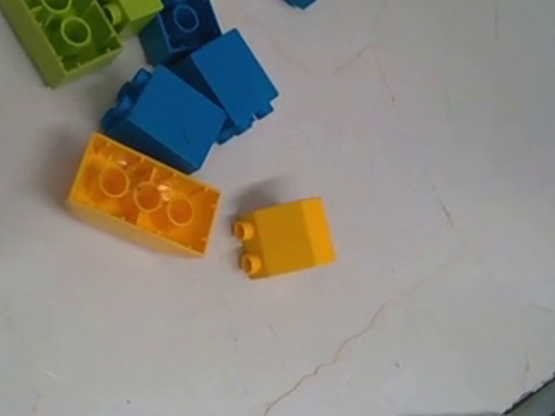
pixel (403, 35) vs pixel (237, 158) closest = Pixel (237, 158).
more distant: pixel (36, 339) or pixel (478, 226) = Pixel (478, 226).
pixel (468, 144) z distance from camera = 439 millimetres.
